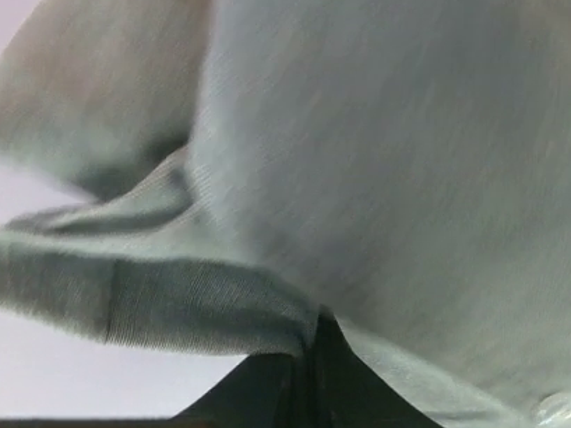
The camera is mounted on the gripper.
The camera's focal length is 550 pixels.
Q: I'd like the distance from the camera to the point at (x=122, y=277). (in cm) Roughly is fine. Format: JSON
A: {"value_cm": 11}
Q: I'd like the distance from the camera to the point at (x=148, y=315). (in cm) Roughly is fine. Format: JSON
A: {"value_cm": 11}
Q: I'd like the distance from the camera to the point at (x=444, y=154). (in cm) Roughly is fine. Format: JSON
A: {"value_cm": 11}
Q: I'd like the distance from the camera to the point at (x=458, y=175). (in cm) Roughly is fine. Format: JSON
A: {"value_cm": 11}
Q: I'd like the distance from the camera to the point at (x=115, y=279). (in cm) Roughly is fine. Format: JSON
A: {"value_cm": 11}
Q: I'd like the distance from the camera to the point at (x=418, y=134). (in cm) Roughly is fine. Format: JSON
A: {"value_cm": 11}
